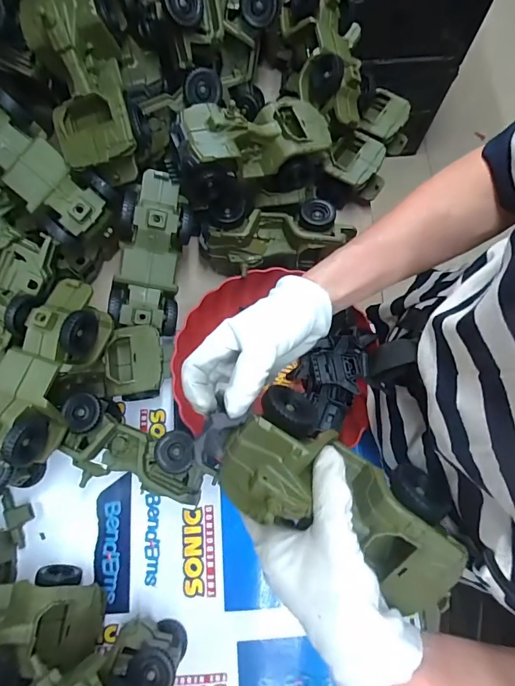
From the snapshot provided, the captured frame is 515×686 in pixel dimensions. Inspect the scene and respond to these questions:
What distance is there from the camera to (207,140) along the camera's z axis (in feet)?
1.427

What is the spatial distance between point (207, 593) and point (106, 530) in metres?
0.138

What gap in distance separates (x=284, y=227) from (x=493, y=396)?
0.344 m

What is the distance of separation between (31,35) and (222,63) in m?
0.235

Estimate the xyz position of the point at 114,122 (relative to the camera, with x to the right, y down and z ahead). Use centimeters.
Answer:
(-14.1, -21.8, 40.7)

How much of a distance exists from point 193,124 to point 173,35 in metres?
0.112

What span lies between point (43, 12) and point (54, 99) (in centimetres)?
21.7

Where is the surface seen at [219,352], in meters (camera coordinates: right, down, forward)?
(-0.030, 0.008, 0.326)

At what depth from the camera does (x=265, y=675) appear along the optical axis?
17.60 inches

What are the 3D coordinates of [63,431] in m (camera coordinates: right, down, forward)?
(-0.200, 0.091, 0.425)

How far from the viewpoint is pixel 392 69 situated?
1102 millimetres

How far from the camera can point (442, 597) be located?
0.904 ft

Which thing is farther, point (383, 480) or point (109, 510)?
point (109, 510)

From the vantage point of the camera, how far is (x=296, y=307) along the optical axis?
0.323 metres

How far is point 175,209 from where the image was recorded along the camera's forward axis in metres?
0.482

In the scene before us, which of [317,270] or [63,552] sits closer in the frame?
[317,270]

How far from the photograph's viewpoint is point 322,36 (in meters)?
0.511

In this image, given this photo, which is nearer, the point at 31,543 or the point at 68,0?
the point at 68,0

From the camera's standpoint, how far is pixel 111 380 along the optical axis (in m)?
0.462

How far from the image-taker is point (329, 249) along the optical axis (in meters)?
0.499

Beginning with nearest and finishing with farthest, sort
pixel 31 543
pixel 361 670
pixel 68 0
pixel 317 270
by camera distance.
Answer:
pixel 361 670, pixel 317 270, pixel 68 0, pixel 31 543

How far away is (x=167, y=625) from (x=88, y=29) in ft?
2.046

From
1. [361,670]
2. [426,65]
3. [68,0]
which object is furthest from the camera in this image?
[426,65]
